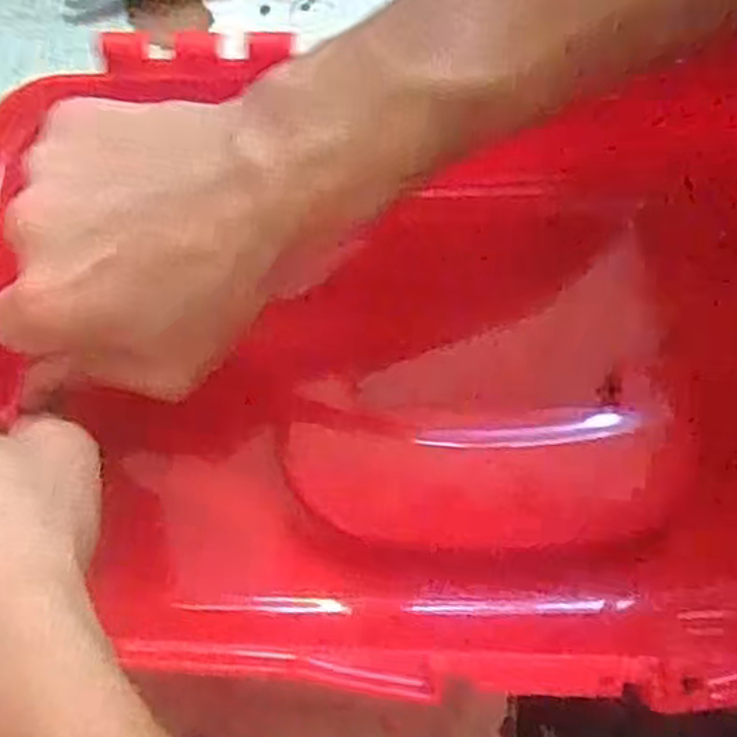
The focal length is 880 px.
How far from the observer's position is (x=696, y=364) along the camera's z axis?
33.9cm

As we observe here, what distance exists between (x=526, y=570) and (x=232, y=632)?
0.352ft

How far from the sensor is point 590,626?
31.0 cm

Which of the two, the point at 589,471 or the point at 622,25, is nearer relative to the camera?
the point at 622,25

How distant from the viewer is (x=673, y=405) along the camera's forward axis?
33.7 centimetres

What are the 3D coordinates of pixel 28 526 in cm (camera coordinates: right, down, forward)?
(-8.9, 4.1, 22.7)

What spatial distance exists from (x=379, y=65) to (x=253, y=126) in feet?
0.14

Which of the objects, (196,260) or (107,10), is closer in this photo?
(196,260)

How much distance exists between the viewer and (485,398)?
0.35m

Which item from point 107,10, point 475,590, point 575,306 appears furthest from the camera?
point 107,10

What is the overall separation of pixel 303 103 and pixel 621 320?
15.8 cm

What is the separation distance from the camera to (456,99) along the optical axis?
256 millimetres

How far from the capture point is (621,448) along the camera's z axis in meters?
0.33

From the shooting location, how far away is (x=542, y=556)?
32.3 cm

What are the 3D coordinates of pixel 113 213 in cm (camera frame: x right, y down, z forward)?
(-7.4, -4.5, 25.4)

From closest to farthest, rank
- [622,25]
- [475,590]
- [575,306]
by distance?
1. [622,25]
2. [475,590]
3. [575,306]

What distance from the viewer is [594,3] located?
0.821 ft

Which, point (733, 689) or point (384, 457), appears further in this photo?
point (384, 457)

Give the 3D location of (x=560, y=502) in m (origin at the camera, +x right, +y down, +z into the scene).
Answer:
(0.071, 0.050, 0.329)

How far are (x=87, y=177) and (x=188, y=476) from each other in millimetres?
124

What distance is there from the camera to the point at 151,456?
1.096 feet

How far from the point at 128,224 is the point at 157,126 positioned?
33mm

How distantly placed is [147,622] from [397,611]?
0.09 meters
